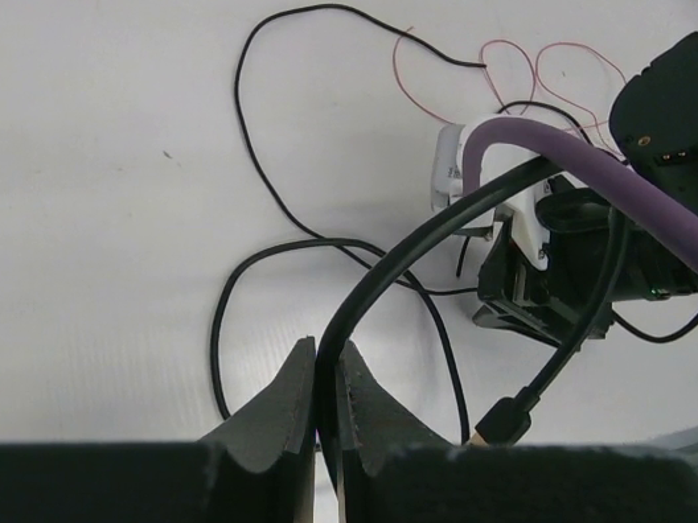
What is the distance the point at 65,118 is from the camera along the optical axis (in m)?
0.349

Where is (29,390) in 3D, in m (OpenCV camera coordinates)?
(-0.194, 0.078, 0.302)

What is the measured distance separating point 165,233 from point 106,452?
335 mm

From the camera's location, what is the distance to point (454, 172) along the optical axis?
0.815 ft

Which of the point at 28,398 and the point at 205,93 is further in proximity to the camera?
the point at 205,93

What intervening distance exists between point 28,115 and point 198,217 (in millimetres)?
131

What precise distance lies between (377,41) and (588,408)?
341mm

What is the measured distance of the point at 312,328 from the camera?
14.20 inches

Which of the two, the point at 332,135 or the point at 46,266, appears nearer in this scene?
the point at 46,266

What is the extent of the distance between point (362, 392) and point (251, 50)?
14.28 inches

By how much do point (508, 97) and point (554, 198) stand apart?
0.719ft

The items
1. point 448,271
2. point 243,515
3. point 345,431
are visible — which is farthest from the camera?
point 448,271

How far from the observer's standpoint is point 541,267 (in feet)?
0.889

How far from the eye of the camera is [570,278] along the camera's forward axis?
28.0 centimetres

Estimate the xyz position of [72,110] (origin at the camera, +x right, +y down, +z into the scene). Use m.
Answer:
(-0.189, -0.103, 0.352)

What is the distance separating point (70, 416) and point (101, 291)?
0.080 metres

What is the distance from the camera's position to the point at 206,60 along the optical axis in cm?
38.9

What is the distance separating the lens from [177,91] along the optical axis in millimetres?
376

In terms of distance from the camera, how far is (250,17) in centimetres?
40.8

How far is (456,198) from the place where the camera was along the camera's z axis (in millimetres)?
246

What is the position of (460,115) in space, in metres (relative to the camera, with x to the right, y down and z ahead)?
(0.092, -0.121, 0.439)

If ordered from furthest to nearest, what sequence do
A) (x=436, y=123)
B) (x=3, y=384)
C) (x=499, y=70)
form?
(x=499, y=70), (x=436, y=123), (x=3, y=384)

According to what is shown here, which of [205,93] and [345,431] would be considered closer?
[345,431]
